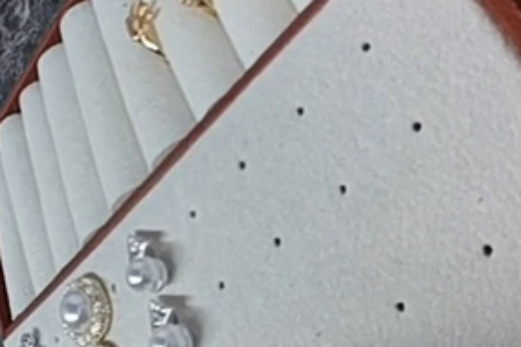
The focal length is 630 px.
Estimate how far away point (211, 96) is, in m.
0.11
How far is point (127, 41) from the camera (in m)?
0.13
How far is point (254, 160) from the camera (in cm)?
9.8
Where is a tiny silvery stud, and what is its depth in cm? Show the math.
Position in the image: (147, 274)
Edges: (148, 235), (148, 291)
Apparent size = 291 - 235 = 56 px
Actual size ≈ 1.0 cm
Distance from the camera = focal length · actual size / apparent size = 630 · 1.0 / 56 = 11.2 cm
